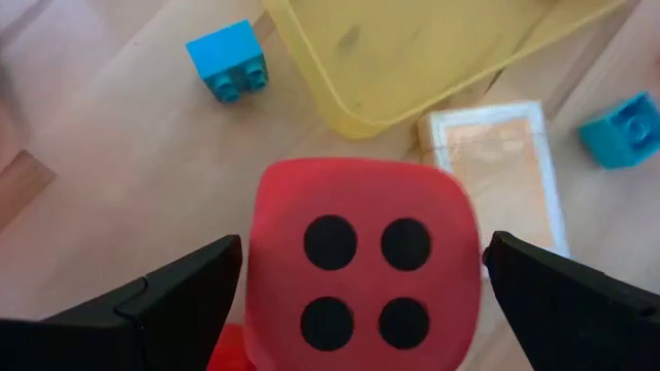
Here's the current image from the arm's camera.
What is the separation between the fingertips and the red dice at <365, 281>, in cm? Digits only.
1.7
